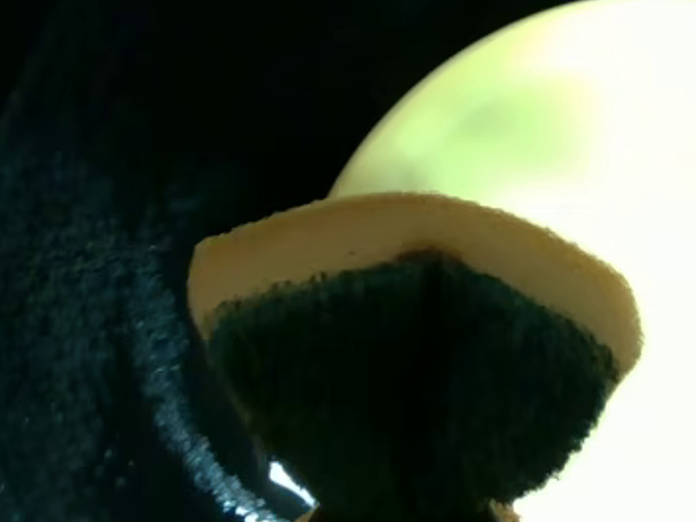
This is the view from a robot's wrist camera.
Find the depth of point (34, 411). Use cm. 17.5 centimeters, roughly.
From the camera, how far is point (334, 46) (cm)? Around 16.2 centimeters.
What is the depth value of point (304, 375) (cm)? Roughly 7.2 centimeters.
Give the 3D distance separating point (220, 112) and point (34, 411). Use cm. It comes to 9.2 centimeters.
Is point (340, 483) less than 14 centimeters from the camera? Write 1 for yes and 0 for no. 1
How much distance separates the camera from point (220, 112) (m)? Maybe 0.164 meters.
